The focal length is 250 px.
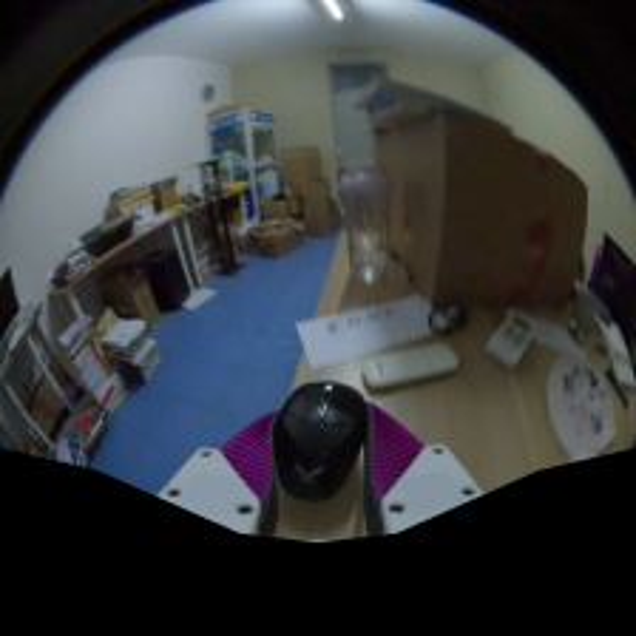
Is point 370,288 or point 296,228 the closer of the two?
point 370,288

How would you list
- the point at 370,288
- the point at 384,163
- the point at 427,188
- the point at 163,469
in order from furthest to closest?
the point at 163,469, the point at 384,163, the point at 370,288, the point at 427,188

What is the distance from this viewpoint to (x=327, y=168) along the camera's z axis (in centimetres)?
304.5

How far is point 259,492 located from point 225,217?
2.577m

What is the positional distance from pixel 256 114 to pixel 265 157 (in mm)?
688

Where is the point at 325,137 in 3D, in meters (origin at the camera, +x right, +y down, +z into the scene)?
(0.091, -2.493, 2.783)

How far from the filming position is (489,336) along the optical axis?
31.4cm

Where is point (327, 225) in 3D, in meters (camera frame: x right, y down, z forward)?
(0.120, -1.167, 3.019)

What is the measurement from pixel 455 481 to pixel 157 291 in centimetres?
221.3

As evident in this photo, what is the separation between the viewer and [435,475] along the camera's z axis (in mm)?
75

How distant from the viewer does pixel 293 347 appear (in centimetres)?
143.8

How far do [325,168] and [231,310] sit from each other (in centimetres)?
250.9

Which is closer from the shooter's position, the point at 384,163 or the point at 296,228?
the point at 384,163

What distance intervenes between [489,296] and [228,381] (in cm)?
122.5

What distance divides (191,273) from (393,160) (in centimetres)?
207.9

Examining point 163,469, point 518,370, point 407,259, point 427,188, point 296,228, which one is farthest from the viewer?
point 296,228

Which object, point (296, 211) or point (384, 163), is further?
point (296, 211)

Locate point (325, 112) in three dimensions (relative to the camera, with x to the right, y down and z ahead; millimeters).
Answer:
(91, -2852, 2552)

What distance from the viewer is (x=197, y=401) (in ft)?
3.646

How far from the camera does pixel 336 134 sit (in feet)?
9.042

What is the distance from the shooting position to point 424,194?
33.7 cm

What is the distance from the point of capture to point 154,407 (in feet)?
3.473

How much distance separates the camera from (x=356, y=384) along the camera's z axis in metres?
0.275
